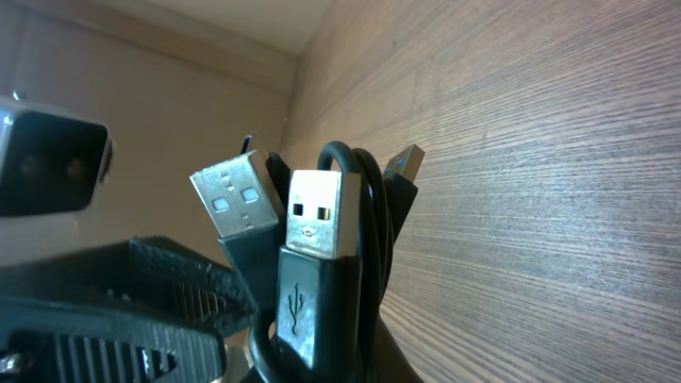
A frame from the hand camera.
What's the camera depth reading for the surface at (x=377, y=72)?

445 mm.

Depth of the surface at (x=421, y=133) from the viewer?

324 mm.

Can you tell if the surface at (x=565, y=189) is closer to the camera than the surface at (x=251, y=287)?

No.

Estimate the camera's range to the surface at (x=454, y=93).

290 mm.

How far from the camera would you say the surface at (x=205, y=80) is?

872 mm.

